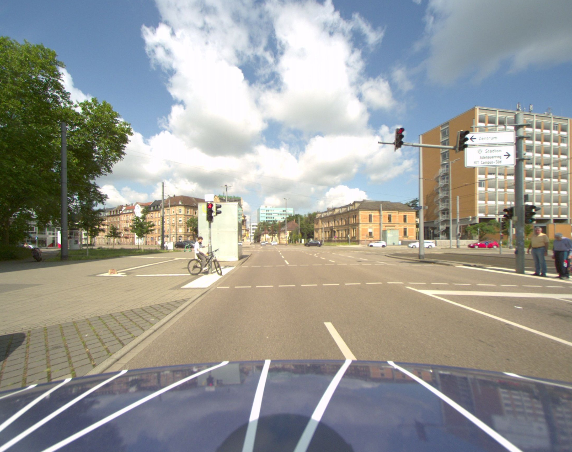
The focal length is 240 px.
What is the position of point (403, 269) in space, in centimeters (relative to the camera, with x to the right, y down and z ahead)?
(595, 227, 1260)

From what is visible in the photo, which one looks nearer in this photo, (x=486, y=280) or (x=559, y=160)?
(x=486, y=280)

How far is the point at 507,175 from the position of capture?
7447 cm

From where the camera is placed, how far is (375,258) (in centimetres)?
2122

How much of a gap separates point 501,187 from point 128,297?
94896 millimetres

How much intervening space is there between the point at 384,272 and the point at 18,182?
23.4 m

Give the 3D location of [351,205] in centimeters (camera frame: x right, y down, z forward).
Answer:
(2142, -664, 8148)

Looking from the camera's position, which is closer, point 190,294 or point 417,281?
point 190,294

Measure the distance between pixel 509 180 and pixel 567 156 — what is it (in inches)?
945

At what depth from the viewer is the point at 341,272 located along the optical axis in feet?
36.1

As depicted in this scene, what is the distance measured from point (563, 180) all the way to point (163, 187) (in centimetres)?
11265

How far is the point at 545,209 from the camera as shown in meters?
78.1

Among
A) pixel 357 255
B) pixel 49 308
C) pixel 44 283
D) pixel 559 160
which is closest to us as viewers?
pixel 49 308

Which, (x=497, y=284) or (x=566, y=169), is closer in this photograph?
(x=497, y=284)

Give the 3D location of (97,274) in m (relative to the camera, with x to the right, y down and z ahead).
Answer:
(-9.64, 2.44, 11.33)

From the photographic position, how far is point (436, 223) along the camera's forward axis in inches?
3111

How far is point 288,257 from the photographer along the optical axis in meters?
21.5

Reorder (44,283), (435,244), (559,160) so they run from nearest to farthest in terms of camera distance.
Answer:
(44,283) < (435,244) < (559,160)

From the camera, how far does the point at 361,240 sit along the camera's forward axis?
2915 inches

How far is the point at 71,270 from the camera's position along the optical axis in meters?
12.3

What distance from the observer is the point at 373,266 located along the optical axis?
1349 centimetres

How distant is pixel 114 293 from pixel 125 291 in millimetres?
342

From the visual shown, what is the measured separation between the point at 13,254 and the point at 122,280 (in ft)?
64.7
